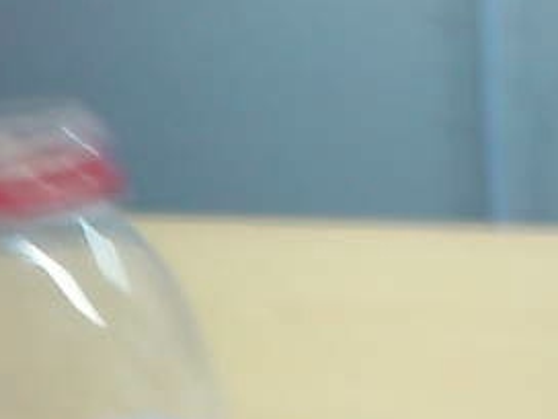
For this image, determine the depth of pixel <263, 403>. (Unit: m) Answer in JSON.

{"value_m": 0.526}

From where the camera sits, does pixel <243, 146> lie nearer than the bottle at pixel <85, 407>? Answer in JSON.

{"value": false}

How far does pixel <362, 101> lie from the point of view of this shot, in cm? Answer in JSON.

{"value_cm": 204.0}

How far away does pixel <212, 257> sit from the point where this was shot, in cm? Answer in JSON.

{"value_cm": 77.8}

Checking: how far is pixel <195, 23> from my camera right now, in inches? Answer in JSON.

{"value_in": 84.4}

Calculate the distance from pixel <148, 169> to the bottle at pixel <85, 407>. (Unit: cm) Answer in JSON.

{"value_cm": 213.3}

